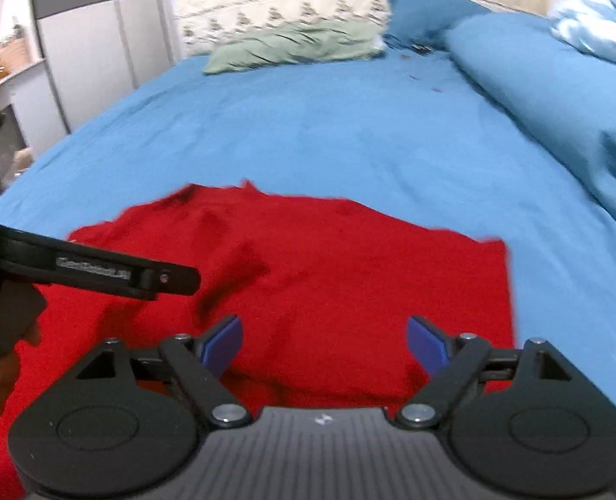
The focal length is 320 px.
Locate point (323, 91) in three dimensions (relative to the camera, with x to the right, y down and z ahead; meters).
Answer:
(0.032, -0.350, 0.648)

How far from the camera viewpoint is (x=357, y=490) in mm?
39

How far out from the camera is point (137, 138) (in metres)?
0.563

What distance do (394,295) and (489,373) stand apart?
0.139 meters

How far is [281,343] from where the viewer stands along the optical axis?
195 mm

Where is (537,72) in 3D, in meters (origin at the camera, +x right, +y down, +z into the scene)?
(0.387, -0.308, 0.384)

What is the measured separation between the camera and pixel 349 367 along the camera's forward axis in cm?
17.8

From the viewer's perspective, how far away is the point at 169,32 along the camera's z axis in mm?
1211

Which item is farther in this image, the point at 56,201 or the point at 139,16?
the point at 139,16

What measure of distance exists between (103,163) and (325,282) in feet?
1.644

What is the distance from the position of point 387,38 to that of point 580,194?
1.088 metres

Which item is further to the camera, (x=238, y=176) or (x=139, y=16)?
(x=139, y=16)

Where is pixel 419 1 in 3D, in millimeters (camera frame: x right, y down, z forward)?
(427, -997, 940)

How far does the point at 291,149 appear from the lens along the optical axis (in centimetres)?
42.1

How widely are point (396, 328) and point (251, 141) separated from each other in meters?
0.367

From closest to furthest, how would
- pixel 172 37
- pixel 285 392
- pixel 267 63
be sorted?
pixel 285 392 < pixel 267 63 < pixel 172 37

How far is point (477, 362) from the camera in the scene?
73mm

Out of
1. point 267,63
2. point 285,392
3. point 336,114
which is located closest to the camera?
point 285,392

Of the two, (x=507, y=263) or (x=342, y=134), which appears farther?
(x=342, y=134)

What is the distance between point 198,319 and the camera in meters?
0.207

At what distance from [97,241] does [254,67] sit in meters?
0.885

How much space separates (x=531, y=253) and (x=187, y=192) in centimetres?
36.9

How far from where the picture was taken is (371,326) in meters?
0.200
